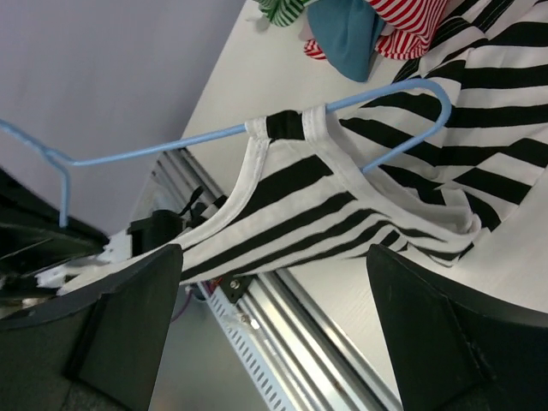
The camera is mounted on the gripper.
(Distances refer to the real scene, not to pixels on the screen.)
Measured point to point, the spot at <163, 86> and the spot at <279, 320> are 0.509 m apart.
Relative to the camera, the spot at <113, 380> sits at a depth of 0.089 m.
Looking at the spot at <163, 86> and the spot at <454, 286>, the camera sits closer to the spot at <454, 286>.
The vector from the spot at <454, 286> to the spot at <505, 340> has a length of 0.036 m.
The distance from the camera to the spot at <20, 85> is 0.537 m.
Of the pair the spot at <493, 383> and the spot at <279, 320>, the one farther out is the spot at <279, 320>.
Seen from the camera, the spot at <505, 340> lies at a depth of 0.061 m.
